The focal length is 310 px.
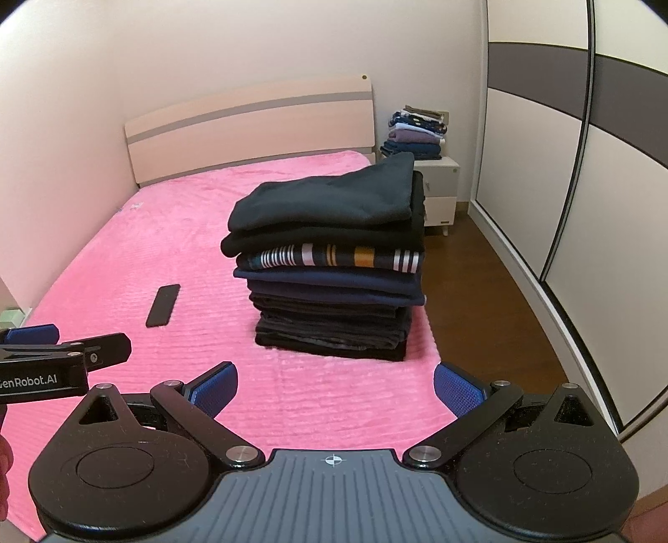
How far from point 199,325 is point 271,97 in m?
1.44

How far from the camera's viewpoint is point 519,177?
4.743ft

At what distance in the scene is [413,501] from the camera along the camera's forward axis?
0.143ft

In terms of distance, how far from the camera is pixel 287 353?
0.70 m

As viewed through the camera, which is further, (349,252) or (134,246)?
(134,246)

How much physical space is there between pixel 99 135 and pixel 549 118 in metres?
2.40

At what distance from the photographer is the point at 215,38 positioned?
1.29 m

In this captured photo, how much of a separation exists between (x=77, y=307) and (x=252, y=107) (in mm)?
1418

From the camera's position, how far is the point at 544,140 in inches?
44.97

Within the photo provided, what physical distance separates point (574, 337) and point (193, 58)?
2529 mm

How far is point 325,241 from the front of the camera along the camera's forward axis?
0.52 m

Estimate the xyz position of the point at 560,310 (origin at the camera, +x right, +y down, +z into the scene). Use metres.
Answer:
(1.126, 0.106, 1.212)

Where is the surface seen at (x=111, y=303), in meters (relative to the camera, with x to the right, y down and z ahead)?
(-0.765, 0.054, 0.890)

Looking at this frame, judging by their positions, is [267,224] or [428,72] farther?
[428,72]

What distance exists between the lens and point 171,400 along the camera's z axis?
0.07 meters

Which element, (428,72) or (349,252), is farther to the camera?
(428,72)

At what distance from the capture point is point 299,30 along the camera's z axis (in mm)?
1326
